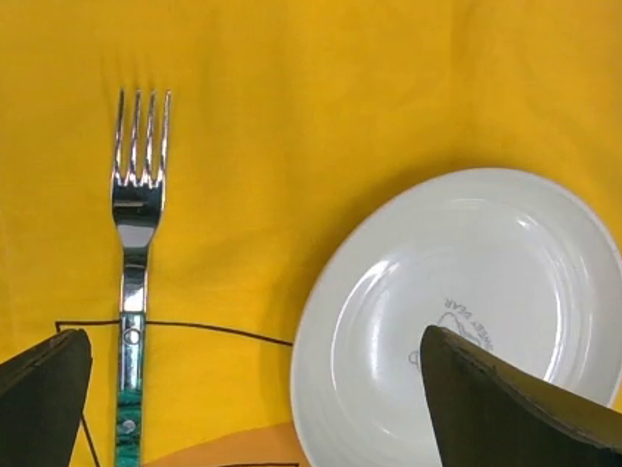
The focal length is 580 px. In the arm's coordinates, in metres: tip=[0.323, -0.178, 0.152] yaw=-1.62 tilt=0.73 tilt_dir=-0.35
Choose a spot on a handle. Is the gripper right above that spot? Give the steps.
Handle: at (131, 339)
Spot straight below the gripper: (185, 259)
Error right in the image ≈ -0.027 m
Error up in the image ≈ -0.037 m
Image right, in the arm's axes = (cos(yaw), sin(yaw)) = (cos(-1.62), sin(-1.62)) = (-0.049, -0.999)
Image up, in the arm's axes = (-sin(yaw), cos(yaw)) = (0.999, -0.049)
Move = error right · image right + error up · image up = -0.027 · (-0.049, -0.999) + (-0.037) · (0.999, -0.049) = (-0.036, 0.029) m
Target = tip + move = (0.323, -0.178) + (-0.036, 0.029) = (0.287, -0.149) m
Length of the move = √((-0.036)² + 0.029²) = 0.046 m
Lined up (within 0.02 m)? 0.046 ≥ 0.02, so no
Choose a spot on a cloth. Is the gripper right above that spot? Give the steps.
Cloth: at (348, 59)
Spot straight below the gripper: (185, 259)
Error right in the image ≈ 0.080 m
Error up in the image ≈ 0.093 m
Image right, in the arm's axes = (cos(yaw), sin(yaw)) = (cos(-1.62), sin(-1.62)) = (-0.049, -0.999)
Image up, in the arm's axes = (-sin(yaw), cos(yaw)) = (0.999, -0.049)
Move = error right · image right + error up · image up = 0.080 · (-0.049, -0.999) + 0.093 · (0.999, -0.049) = (0.089, -0.084) m
Target = tip + move = (0.323, -0.178) + (0.089, -0.084) = (0.412, -0.262) m
Length of the move = √(0.089² + (-0.084)²) = 0.122 m
Lined up (within 0.02 m)? 0.122 ≥ 0.02, so no
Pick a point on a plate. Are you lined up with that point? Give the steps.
Plate: at (495, 255)
Spot straight below the gripper: (185, 259)
Error right in the image ≈ 0.167 m
Error up in the image ≈ -0.006 m
Image right, in the arm's axes = (cos(yaw), sin(yaw)) = (cos(-1.62), sin(-1.62)) = (-0.049, -0.999)
Image up, in the arm's axes = (-sin(yaw), cos(yaw)) = (0.999, -0.049)
Move = error right · image right + error up · image up = 0.167 · (-0.049, -0.999) + (-0.006) · (0.999, -0.049) = (-0.014, -0.167) m
Target = tip + move = (0.323, -0.178) + (-0.014, -0.167) = (0.309, -0.345) m
Length of the move = √((-0.014)² + (-0.167)²) = 0.168 m
Lined up (within 0.02 m)? 0.168 ≥ 0.02, so no
